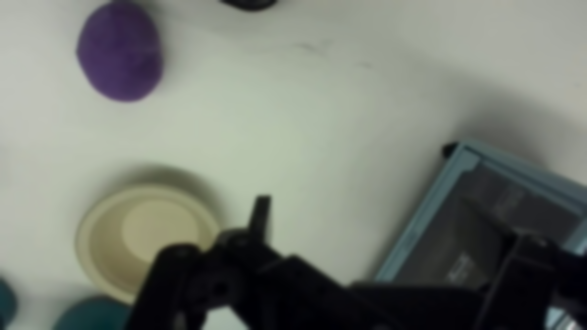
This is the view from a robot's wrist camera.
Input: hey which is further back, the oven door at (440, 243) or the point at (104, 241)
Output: The oven door at (440, 243)
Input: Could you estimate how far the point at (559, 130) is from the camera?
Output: 0.434 metres
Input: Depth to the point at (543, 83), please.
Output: 0.409 metres
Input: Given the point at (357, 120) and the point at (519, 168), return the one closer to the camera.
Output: The point at (519, 168)
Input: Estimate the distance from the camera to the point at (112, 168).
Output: 0.376 metres
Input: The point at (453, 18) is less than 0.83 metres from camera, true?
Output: Yes
